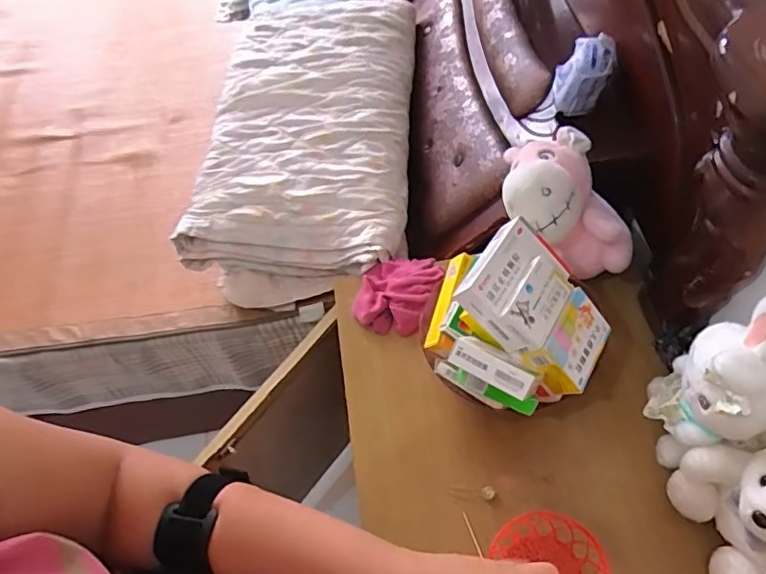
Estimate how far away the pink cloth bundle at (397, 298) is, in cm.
87.2
